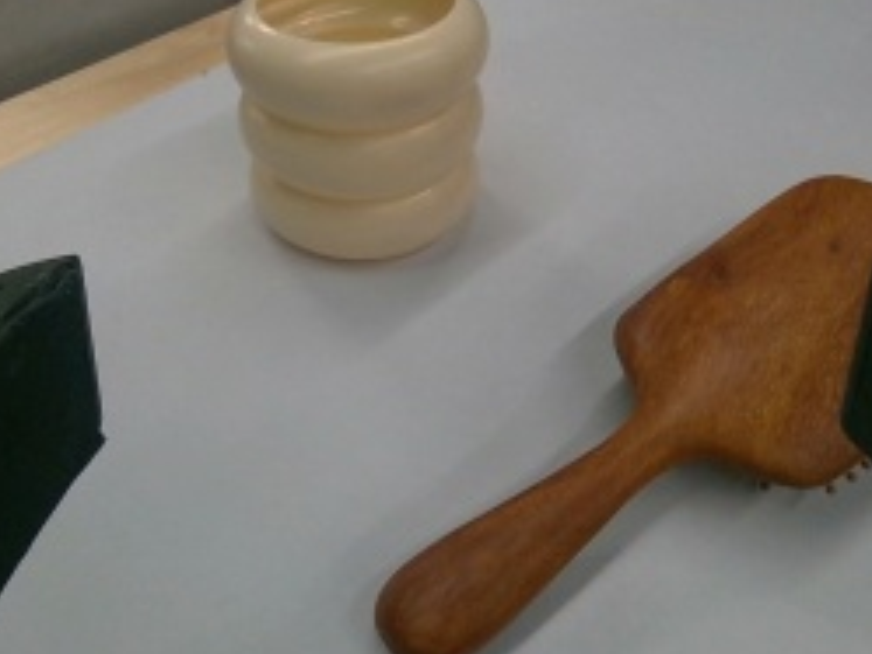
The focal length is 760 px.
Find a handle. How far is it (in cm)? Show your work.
Position in the image: (457, 592)
Edges: (388, 646), (659, 443)
Size in the image = sqrt((659 - 388)^2 + (646 - 443)^2) = 339 px
Physical size ≈ 10.0 cm
Distance = focal length * physical size / size in the image = 760 * 10.0 / 339 = 22.4 cm
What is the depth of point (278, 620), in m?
0.224
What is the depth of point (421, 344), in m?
0.301
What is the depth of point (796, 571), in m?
0.230
